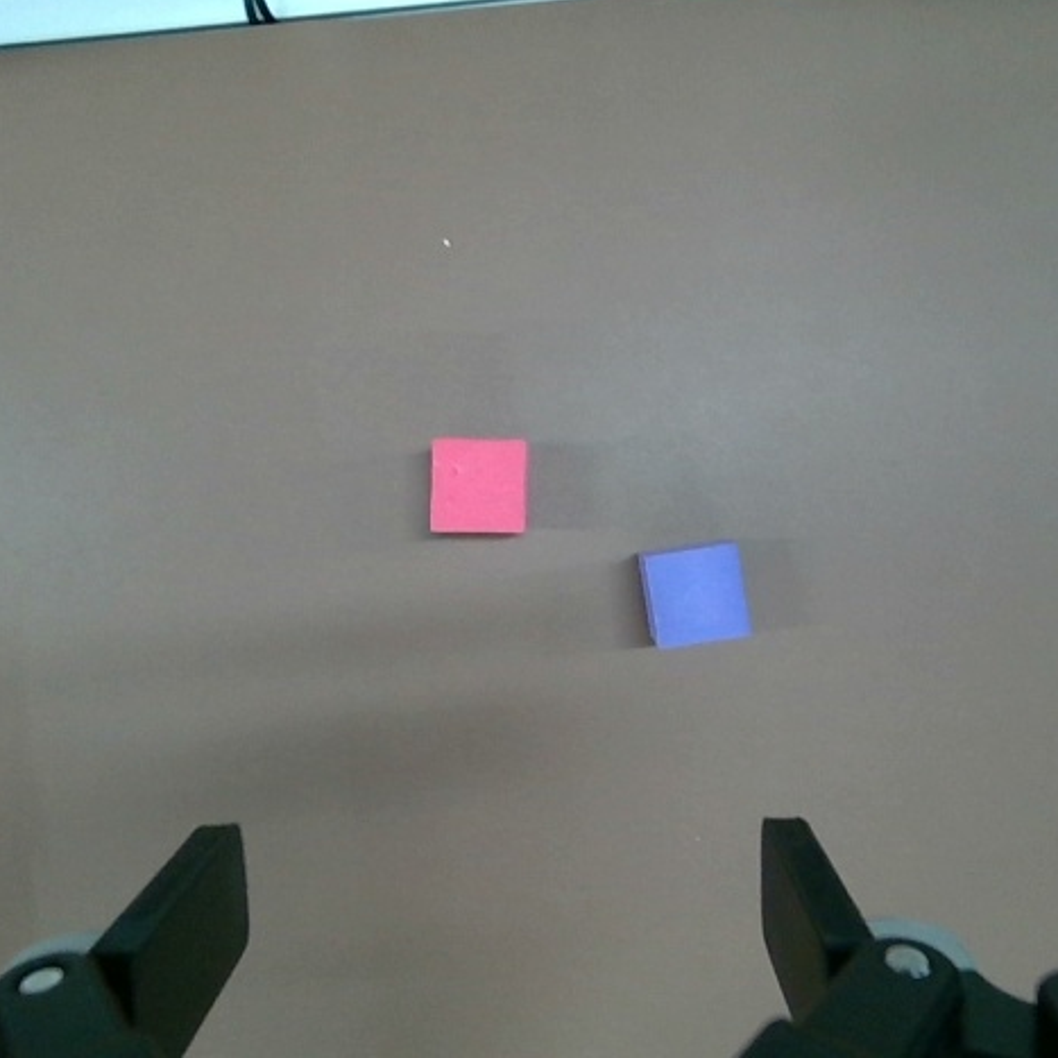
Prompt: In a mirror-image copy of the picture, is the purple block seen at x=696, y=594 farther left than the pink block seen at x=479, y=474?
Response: yes

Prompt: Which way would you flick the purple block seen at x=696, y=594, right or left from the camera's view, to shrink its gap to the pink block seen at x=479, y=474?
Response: left

